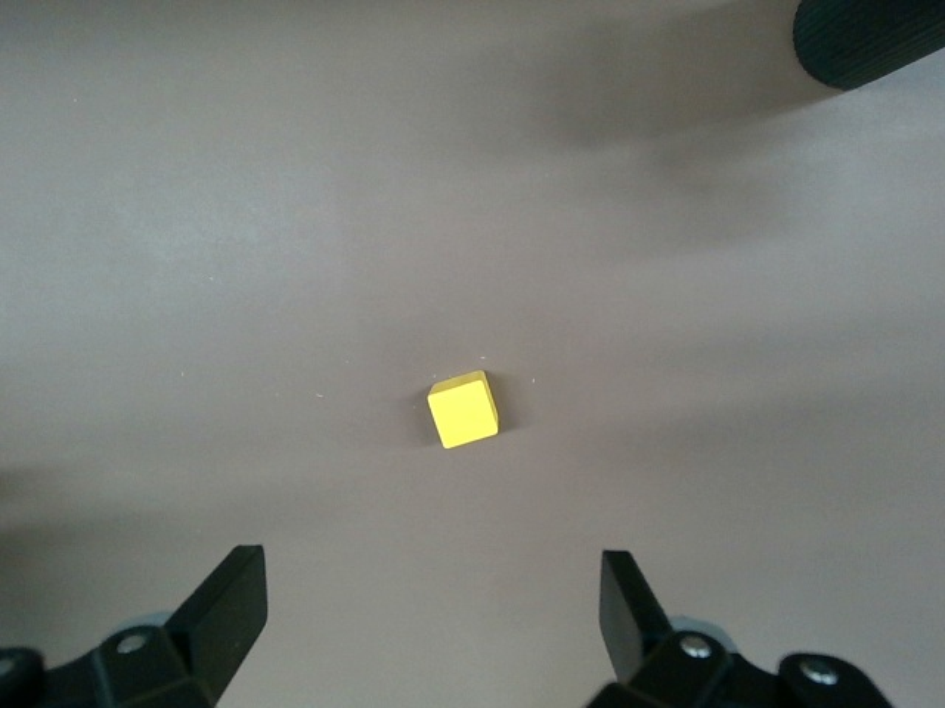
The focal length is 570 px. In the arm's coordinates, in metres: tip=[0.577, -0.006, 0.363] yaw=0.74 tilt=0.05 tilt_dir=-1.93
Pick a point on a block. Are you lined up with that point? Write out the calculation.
Block: pixel (464, 409)
Spot straight below the gripper: (476, 367)
Gap right in the image ≈ -0.009 m
Gap up in the image ≈ -0.027 m
Image right, in the arm's axes = (cos(yaw), sin(yaw)) = (cos(0.74), sin(0.74)) = (0.738, 0.674)
Image up, in the arm's axes = (-sin(yaw), cos(yaw)) = (-0.674, 0.738)
Move = gap right · image right + gap up · image up = -0.009 · (0.738, 0.674) + (-0.027) · (-0.674, 0.738) = (0.012, -0.026) m
Target = tip + move = (0.577, -0.006) + (0.012, -0.026) = (0.589, -0.032) m
Distance to move = √(0.012² + (-0.026)²) = 0.029 m
Lined up (within 0.02 m)? 0.029 ≥ 0.02, so no
